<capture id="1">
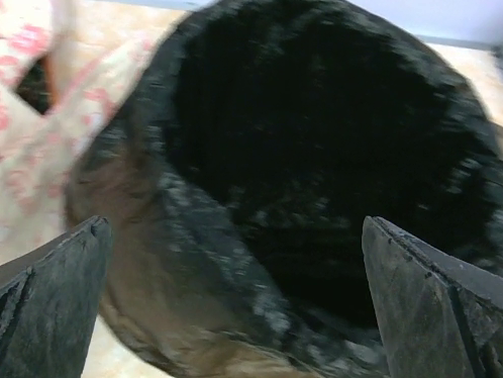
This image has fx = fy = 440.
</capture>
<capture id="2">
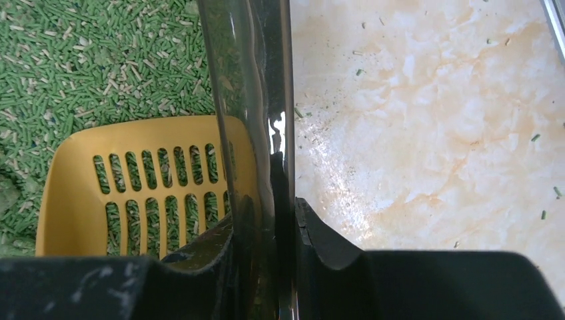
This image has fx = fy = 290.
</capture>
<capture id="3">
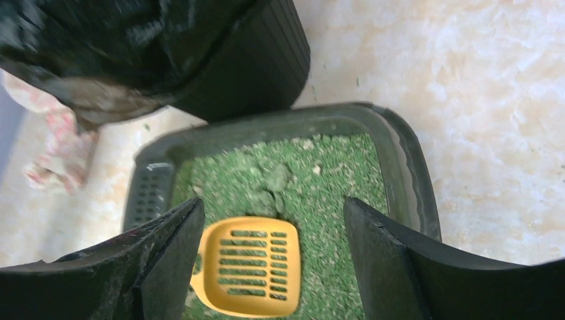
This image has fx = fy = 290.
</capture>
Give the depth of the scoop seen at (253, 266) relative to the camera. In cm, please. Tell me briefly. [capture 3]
Around 33.3 centimetres.

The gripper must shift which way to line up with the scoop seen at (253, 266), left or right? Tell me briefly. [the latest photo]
The scoop seen at (253, 266)? left.

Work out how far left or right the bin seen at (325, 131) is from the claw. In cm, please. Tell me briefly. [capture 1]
I'd say 8.1 centimetres right.

